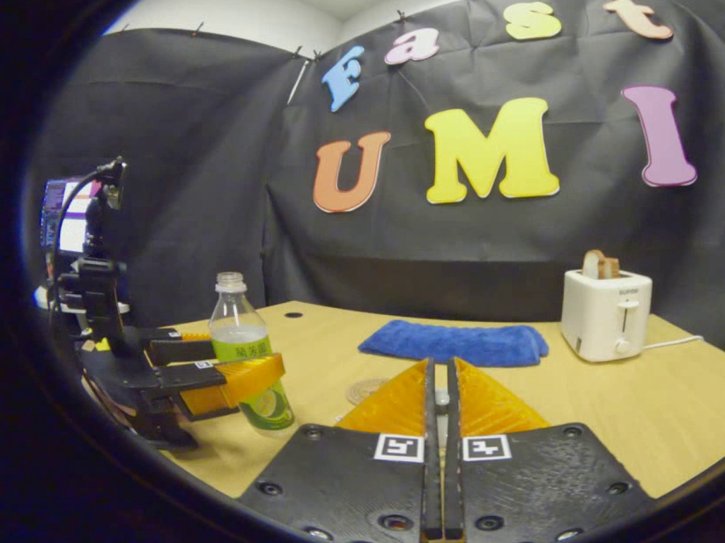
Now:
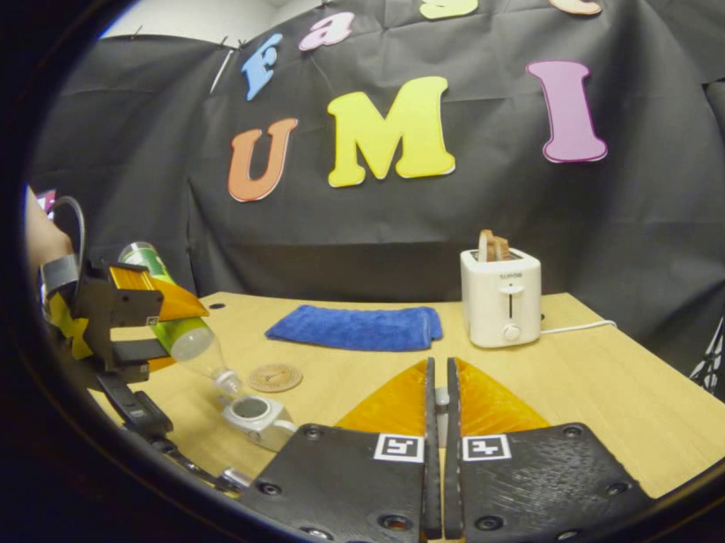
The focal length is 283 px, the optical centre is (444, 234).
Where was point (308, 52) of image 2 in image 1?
[395, 66]
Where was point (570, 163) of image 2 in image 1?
[665, 187]
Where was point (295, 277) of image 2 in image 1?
[385, 291]
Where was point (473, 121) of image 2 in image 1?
[574, 144]
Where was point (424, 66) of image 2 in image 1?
[520, 87]
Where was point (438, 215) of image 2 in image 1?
[541, 235]
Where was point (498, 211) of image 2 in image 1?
[600, 233]
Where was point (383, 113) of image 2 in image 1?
[485, 132]
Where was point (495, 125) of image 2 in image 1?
[596, 148]
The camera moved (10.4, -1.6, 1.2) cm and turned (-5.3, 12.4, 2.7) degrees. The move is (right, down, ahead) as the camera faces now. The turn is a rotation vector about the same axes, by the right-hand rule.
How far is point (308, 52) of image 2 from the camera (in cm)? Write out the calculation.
Match in image 1: (395, 66)
Lens distortion: too large to triangulate
Estimated depth: about 75.5 cm
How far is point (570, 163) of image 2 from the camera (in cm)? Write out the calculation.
Match in image 1: (665, 187)
Lens distortion: too large to triangulate
Estimated depth: about 56.4 cm
